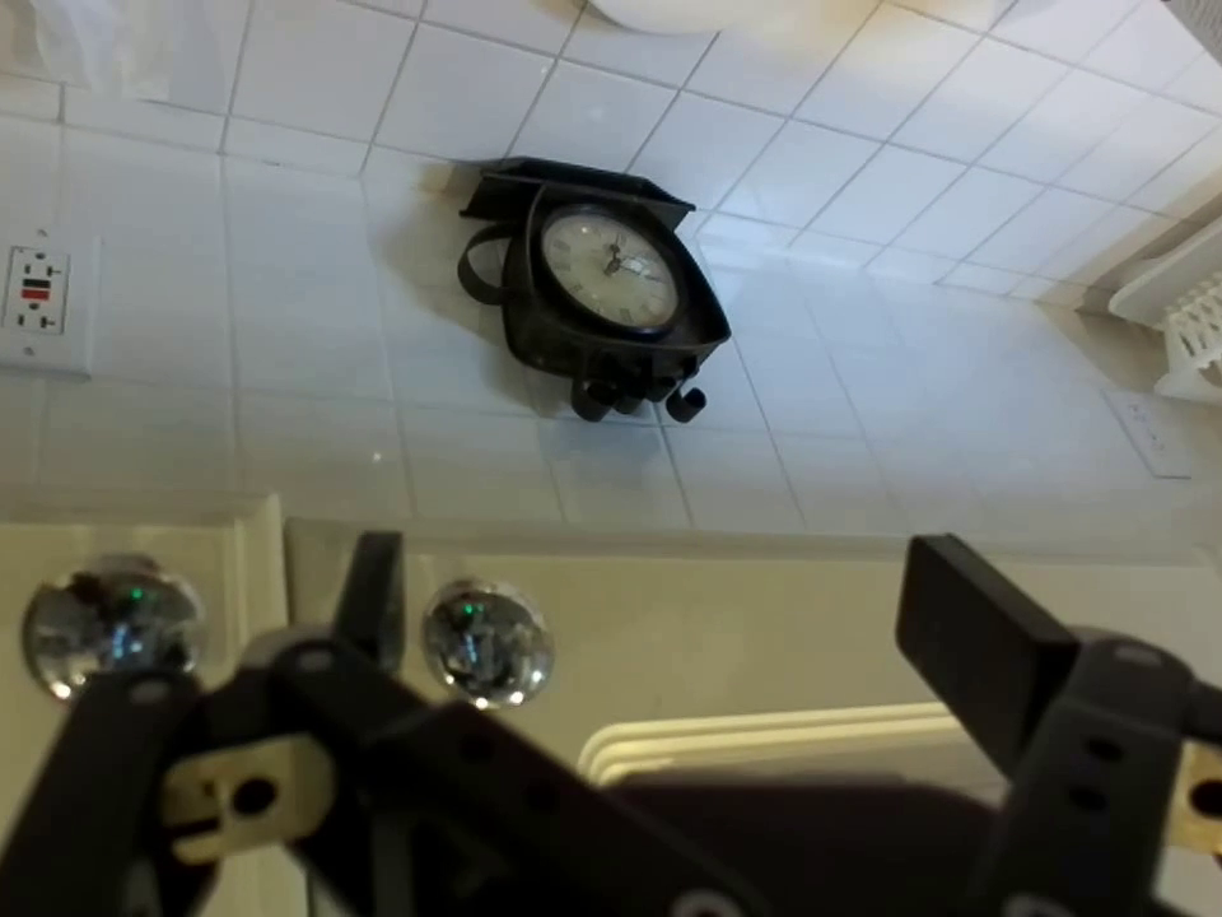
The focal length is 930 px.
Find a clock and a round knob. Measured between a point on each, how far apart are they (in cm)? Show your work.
Clock: pixel (611, 310), depth: about 71.1 cm
Round knob: pixel (113, 619), depth: about 17.3 cm
Difference across the image: about 22.0 cm
Depth difference = 71.1 - 17.3 = 53.8 cm
Total distance = sqrt(difference across the image^2 + depth difference^2) = sqrt(22.0^2 + 53.8^2) = 58.1 cm
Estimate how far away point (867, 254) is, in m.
0.95
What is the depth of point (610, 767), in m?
0.22
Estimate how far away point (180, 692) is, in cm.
10.8
